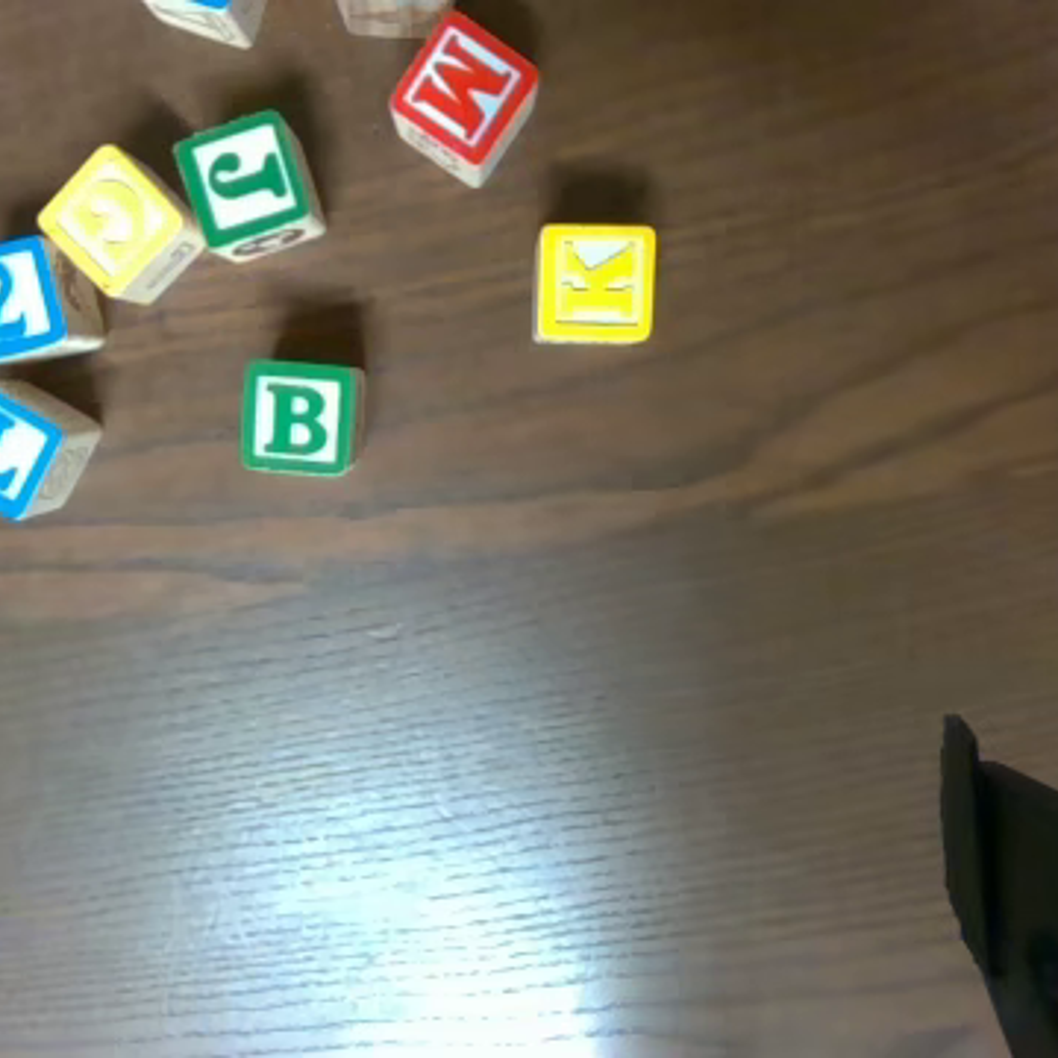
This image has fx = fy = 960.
### If you cut out the yellow block at column 598, row 260 and the yellow cube at column 121, row 224 and pasted them in a row reversing their left-to-right order, which would be leftmost, the yellow block at column 598, row 260 or the yellow cube at column 121, row 224? Answer in JSON.
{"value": "the yellow block"}

### In this photo, which edge of the yellow block at column 598, row 260 faces toward the yellow cube at column 121, row 224: left or right? Answer in JSON.
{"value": "left"}

